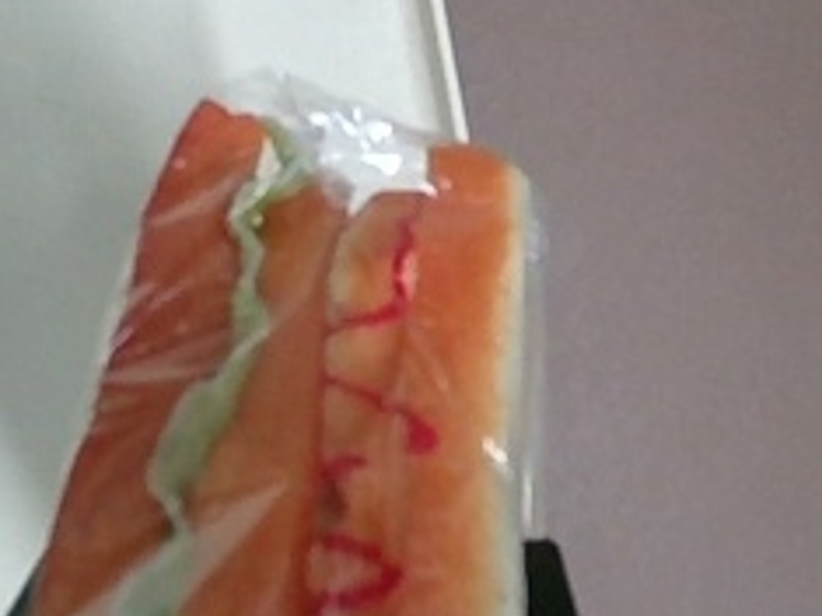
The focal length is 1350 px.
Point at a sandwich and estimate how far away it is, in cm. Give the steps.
Position in the image: (285, 554)
Opposite edges: (56, 523), (521, 544)
Size in the image = √((521 - 56)² + (544 - 523)²) = 465 px
Real size ≈ 4.7 cm
Distance = focal length × real size / size in the image = 1350 × 4.7 / 465 = 13.6 cm
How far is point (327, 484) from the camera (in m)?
0.134
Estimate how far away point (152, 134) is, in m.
0.348
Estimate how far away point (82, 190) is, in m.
0.345
